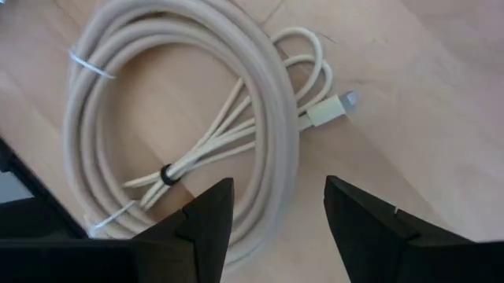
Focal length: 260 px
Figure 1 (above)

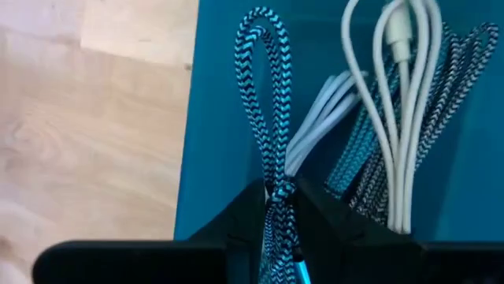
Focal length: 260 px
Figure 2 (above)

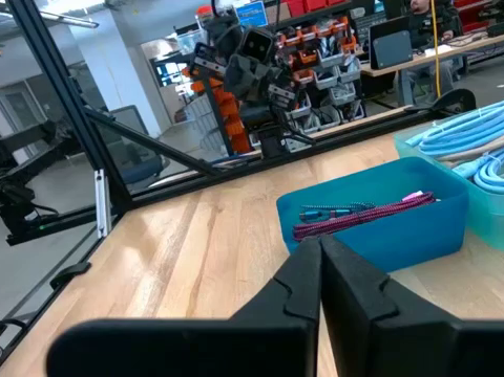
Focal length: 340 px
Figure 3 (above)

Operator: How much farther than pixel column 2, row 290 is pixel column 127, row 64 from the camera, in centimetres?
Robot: 134.1
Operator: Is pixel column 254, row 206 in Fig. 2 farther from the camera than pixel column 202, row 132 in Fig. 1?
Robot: No.
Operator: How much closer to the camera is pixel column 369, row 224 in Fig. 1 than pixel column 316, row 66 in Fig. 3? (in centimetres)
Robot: 215.9
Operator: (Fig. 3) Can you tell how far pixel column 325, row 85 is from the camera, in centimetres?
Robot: 221.9
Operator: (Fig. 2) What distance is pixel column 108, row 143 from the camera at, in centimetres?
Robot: 18.6
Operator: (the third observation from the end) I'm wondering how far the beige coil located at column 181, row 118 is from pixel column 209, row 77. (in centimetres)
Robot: 2.9
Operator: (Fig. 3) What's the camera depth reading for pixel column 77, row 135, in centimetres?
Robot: 73.6
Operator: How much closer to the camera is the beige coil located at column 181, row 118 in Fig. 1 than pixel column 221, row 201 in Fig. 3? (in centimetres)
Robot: 52.6
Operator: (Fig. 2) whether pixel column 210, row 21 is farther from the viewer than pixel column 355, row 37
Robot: Yes.
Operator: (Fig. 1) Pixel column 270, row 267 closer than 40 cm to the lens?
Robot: Yes.
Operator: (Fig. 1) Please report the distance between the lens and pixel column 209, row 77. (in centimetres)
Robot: 13.6
